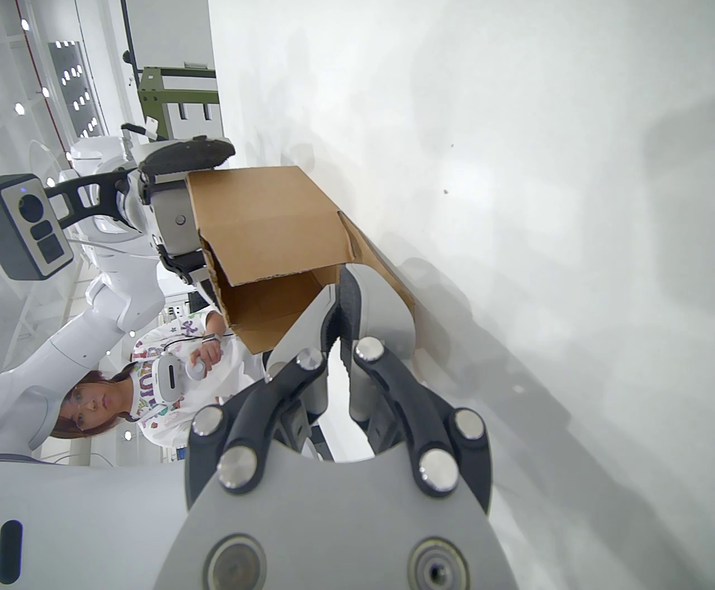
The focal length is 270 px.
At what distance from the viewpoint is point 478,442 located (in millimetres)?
63

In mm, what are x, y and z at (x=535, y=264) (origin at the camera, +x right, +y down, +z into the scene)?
(47, -4, 65)

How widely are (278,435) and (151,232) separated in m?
0.235

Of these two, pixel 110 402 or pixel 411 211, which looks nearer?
pixel 411 211

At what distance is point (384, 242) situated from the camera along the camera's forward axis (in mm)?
125

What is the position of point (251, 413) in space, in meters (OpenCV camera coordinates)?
(-0.026, 0.035, 0.068)

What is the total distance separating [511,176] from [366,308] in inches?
2.28

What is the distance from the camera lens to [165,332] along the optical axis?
920mm

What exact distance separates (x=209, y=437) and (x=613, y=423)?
0.314 feet

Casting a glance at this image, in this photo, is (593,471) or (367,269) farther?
(367,269)

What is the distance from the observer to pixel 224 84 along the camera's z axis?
1.299ft

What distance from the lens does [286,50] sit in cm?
17.5

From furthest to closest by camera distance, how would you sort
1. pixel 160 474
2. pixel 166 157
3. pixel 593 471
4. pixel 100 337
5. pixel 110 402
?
pixel 110 402
pixel 100 337
pixel 160 474
pixel 166 157
pixel 593 471

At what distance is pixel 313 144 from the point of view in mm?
172

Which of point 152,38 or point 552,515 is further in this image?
point 152,38

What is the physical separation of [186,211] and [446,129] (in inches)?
8.11

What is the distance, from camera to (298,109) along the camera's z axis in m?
0.180

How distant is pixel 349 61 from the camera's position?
0.380ft

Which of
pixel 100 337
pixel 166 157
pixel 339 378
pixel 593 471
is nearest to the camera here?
pixel 593 471

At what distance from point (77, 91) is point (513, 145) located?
25.042 feet

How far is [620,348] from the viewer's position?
52mm

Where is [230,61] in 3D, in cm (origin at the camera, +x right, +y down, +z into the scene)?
(-15.4, -28.2, 32.9)

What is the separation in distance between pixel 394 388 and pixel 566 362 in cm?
4.4
